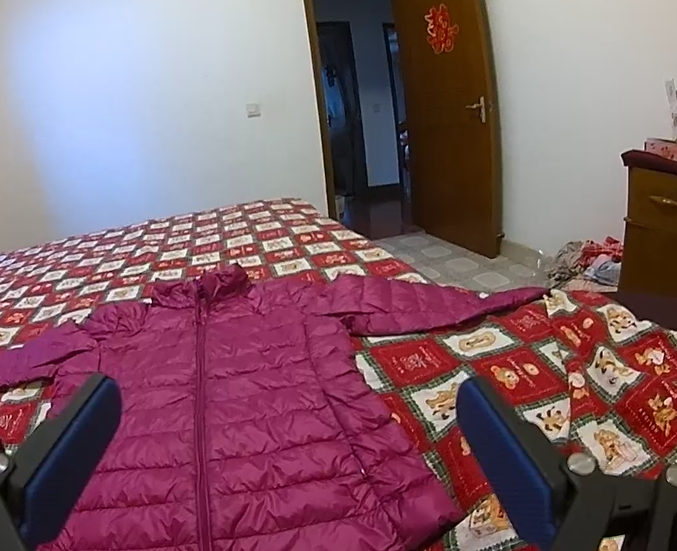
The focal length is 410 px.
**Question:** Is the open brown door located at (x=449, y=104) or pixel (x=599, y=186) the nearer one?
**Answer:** pixel (x=599, y=186)

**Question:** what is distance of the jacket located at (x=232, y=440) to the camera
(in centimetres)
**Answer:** 39.0

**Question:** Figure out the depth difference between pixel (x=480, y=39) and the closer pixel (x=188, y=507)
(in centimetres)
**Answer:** 170.1

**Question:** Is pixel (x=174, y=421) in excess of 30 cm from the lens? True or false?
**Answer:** true

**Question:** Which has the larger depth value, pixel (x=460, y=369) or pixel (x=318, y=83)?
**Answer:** pixel (x=318, y=83)

